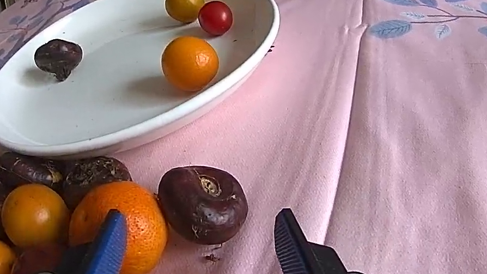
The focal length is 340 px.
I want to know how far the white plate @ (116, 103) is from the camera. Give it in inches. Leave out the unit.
9.5

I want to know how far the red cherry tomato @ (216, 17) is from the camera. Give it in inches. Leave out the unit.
10.4

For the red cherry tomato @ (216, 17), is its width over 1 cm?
yep

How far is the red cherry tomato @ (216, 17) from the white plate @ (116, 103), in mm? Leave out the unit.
106

